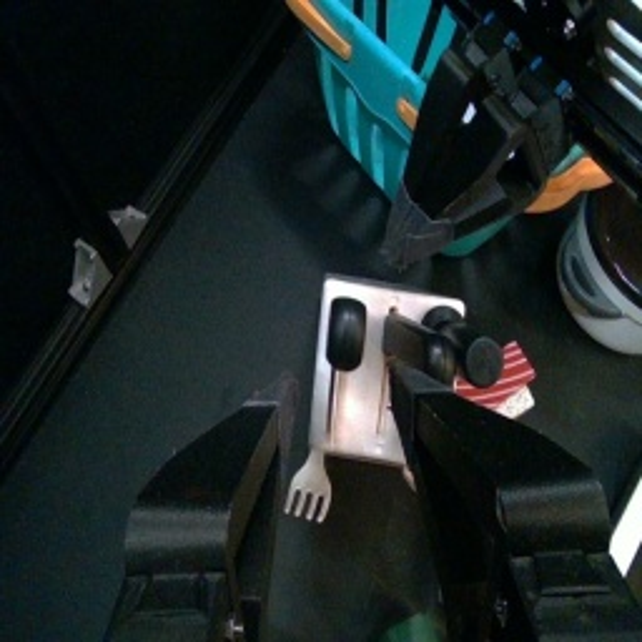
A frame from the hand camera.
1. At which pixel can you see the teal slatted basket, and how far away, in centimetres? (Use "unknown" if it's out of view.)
[377, 104], 27.5 cm
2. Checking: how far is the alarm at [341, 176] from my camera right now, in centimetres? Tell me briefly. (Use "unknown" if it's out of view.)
unknown
